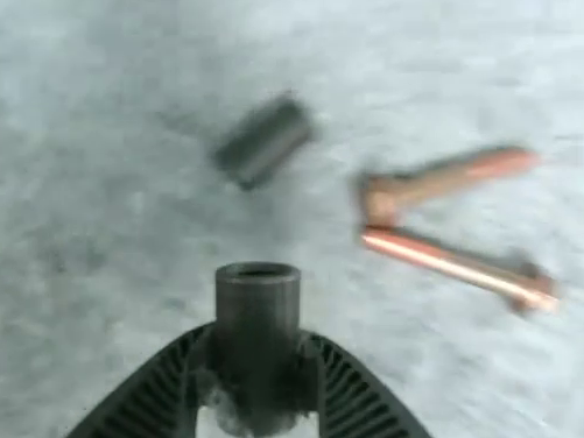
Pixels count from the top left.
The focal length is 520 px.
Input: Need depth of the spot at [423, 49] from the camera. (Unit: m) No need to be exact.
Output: 0.22 meters
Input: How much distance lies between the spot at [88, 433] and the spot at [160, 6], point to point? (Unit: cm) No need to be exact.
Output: 17 centimeters
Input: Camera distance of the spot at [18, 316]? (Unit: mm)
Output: 176 millimeters
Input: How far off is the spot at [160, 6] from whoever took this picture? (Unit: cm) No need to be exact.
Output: 21 centimeters
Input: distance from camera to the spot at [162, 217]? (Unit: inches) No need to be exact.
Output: 8 inches
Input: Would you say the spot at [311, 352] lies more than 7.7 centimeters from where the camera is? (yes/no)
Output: yes
